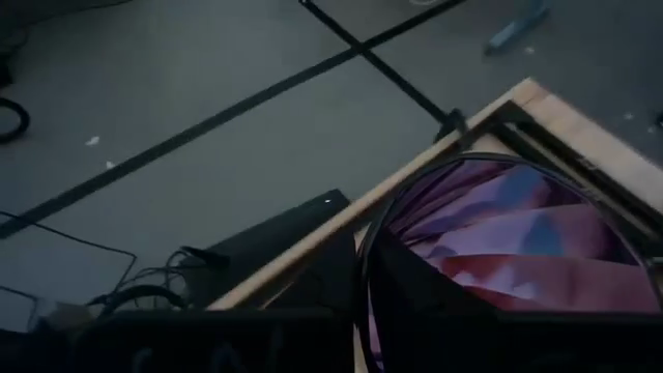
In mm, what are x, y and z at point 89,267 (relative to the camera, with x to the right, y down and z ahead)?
(-945, 304, 1285)

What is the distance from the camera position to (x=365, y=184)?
5.024 feet

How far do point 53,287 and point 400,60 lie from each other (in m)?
1.964

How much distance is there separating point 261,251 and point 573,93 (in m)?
2.008

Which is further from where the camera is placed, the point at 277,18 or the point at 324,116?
the point at 277,18

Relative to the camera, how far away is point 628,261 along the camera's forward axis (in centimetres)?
10.4

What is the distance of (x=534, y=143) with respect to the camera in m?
0.590

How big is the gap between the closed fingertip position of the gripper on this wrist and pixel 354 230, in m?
0.386

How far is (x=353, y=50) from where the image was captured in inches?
78.74

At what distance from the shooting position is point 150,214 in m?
1.404

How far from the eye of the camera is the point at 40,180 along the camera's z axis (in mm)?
1458

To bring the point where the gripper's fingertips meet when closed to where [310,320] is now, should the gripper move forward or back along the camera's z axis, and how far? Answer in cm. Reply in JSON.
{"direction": "back", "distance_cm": 7.4}

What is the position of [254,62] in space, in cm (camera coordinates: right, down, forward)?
(-45.2, -72.1, 190.3)

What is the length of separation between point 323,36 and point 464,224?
2.148 m

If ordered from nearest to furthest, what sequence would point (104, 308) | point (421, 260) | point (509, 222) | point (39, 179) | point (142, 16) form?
point (421, 260)
point (509, 222)
point (104, 308)
point (39, 179)
point (142, 16)

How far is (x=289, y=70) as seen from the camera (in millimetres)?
1886

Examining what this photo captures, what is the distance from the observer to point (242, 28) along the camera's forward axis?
204.5cm

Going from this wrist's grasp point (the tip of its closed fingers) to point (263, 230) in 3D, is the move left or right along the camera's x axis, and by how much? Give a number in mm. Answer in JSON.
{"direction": "left", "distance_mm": 184}

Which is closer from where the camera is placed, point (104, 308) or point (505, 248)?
point (505, 248)

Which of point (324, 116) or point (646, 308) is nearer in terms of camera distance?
point (646, 308)

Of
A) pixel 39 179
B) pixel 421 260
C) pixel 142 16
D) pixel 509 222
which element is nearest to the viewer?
pixel 421 260

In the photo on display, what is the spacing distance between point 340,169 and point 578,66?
164.3cm

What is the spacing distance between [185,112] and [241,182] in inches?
20.85

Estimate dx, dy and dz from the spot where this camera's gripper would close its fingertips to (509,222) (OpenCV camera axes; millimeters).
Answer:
(53, -7, 11)

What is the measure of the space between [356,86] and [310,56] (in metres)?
0.353

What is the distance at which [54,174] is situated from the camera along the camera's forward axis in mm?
1476

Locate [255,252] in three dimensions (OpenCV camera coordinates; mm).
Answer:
(-183, 147, 783)
